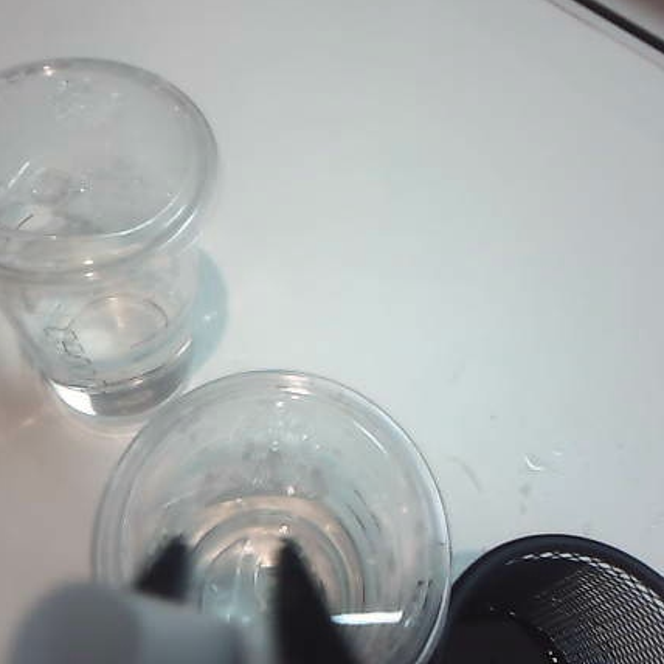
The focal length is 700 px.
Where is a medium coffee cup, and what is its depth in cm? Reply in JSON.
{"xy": [273, 509], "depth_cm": 19.5}
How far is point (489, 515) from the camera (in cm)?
32.1
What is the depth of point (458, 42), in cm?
50.9
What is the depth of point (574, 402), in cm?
35.6
